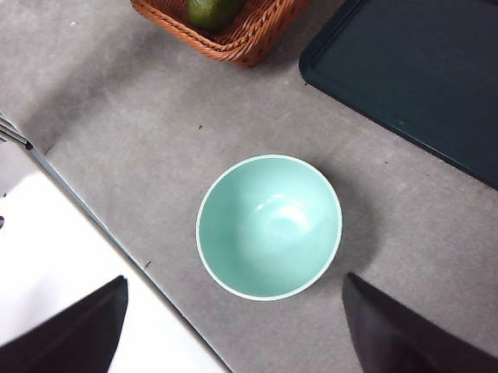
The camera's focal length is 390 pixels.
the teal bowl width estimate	12 cm
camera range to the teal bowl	37 cm
